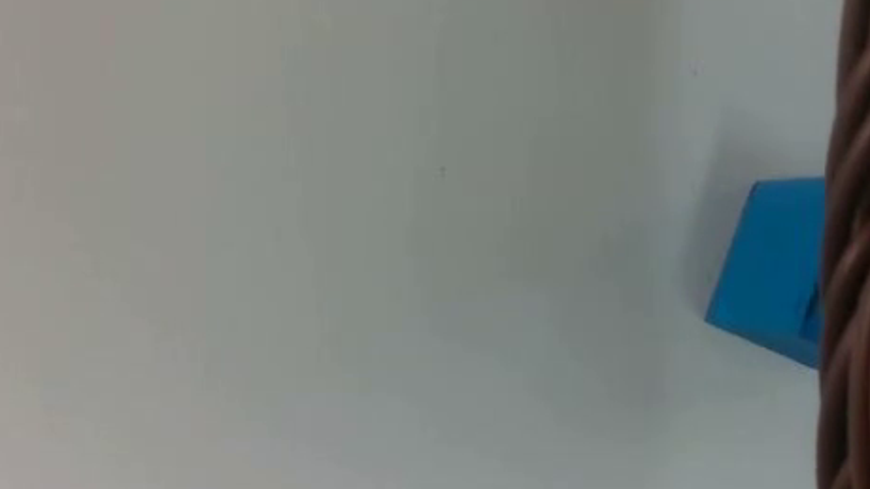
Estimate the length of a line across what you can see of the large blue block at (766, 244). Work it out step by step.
Real size ≈ 5.5 cm
Opposite edges: (763, 346), (769, 182)
Size in the image = √((769 − 763)² + (346 − 182)²) = 164 px
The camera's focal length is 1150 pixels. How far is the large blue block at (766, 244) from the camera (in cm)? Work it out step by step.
Distance = focal length × real size / size in the image = 1150 × 5.5 / 164 = 38.6 cm
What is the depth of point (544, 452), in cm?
36.0
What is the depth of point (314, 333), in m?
0.327
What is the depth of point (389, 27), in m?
0.331
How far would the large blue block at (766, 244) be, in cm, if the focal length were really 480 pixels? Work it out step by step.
Distance = focal length × real size / size in the image = 480 × 5.5 / 164 = 16.1 cm
